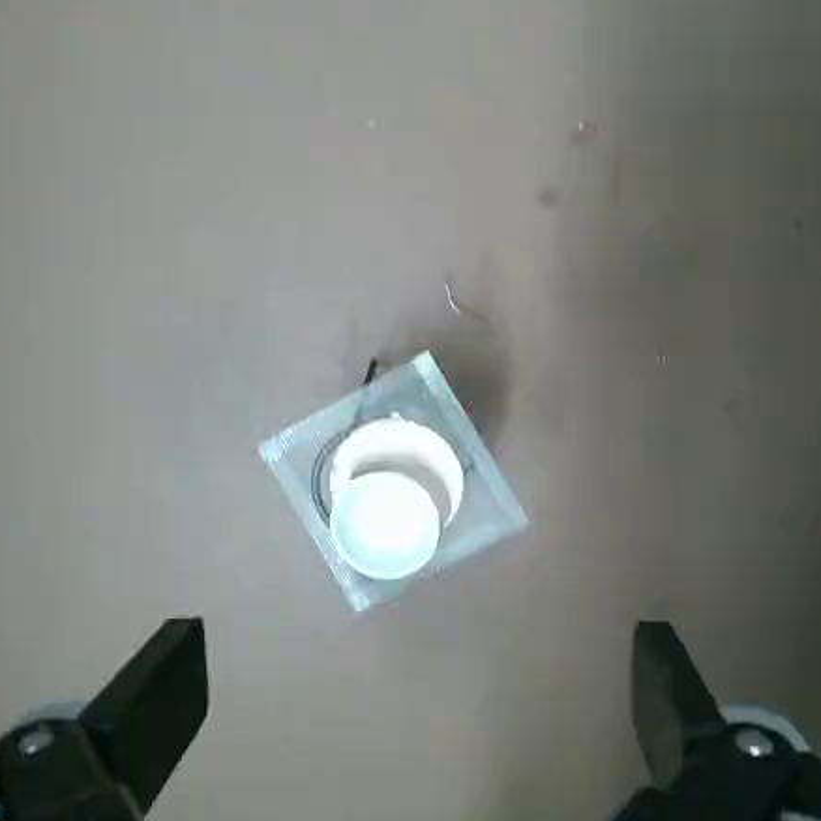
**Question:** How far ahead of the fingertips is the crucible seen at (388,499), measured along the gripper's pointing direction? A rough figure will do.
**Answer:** About 27 cm

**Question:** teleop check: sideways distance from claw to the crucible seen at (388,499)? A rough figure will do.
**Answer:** 4 cm to the left

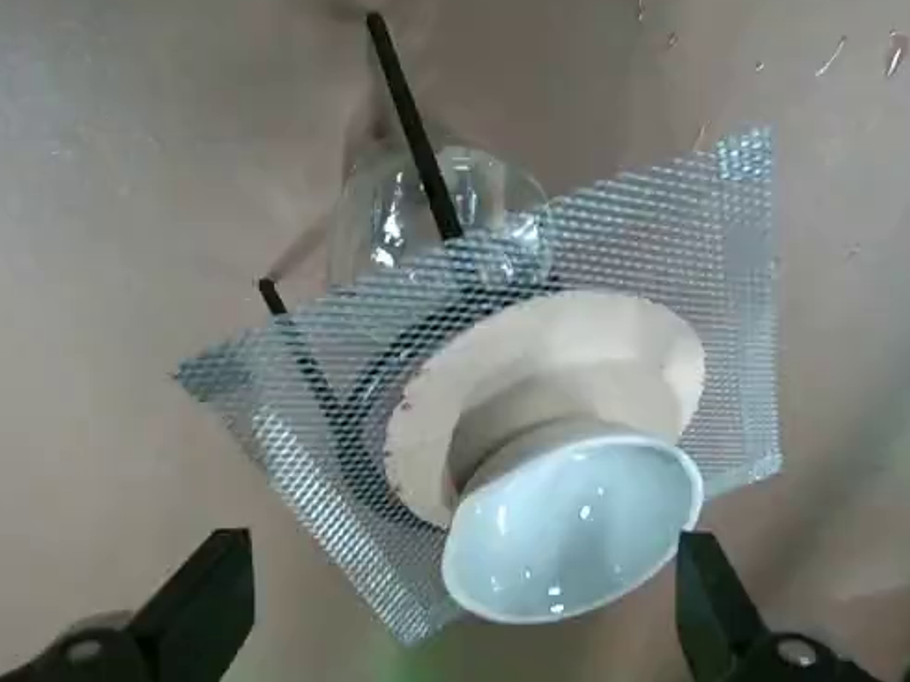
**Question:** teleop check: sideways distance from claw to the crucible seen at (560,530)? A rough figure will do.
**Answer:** 2 cm to the right

